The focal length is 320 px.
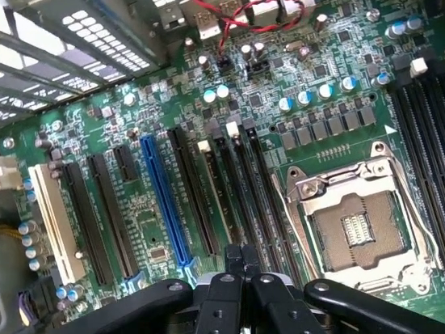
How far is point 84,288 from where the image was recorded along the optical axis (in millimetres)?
232

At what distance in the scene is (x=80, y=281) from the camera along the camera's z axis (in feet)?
0.763

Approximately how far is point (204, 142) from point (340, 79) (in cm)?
9.9

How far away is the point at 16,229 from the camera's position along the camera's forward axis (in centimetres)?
23.0

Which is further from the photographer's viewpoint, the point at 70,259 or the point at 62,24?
the point at 70,259

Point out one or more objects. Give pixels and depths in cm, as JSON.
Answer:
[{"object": "silver CPU socket", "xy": [358, 227], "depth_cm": 20.9}]

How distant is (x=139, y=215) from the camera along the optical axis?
0.226 m

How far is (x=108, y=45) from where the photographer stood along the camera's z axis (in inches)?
6.34

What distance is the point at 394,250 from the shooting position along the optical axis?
20.6 centimetres

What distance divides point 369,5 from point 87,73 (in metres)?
0.184

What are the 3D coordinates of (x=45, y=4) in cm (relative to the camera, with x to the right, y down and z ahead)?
(-6.5, -6.0, 11.4)

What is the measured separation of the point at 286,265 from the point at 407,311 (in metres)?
0.127

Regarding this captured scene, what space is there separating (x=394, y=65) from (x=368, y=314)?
0.165 metres

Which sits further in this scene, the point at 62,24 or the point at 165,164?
the point at 165,164

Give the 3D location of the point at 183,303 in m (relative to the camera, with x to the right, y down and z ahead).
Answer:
(-0.012, 0.043, 0.100)

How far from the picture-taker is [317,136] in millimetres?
205

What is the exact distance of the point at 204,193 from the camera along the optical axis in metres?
0.220

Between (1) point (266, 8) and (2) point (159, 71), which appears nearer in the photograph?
(1) point (266, 8)
